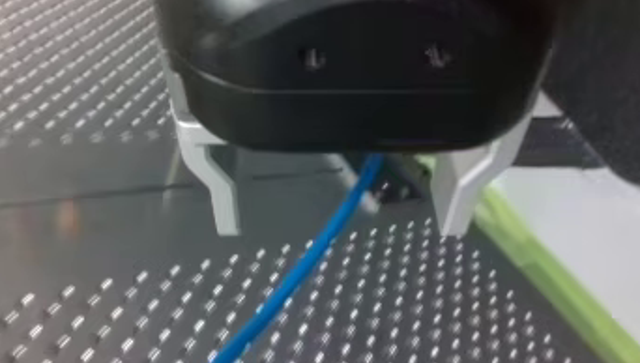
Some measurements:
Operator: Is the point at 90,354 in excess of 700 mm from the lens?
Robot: no
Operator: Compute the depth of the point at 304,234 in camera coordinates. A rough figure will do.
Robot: approx. 401 mm
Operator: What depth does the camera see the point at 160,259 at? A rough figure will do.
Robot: approx. 338 mm
